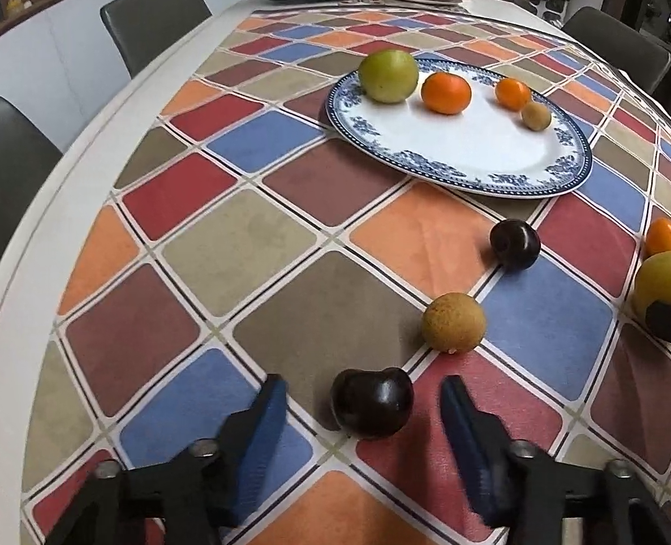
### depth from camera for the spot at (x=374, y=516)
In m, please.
Approx. 0.105 m.

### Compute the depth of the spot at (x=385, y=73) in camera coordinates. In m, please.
Approx. 0.234 m.

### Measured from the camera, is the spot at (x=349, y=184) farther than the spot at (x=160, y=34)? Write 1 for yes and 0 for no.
0

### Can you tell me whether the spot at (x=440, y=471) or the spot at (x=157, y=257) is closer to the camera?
The spot at (x=440, y=471).

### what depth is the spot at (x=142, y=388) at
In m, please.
Approx. 0.137 m.

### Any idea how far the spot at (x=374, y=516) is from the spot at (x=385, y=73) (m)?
Approx. 0.275 m.

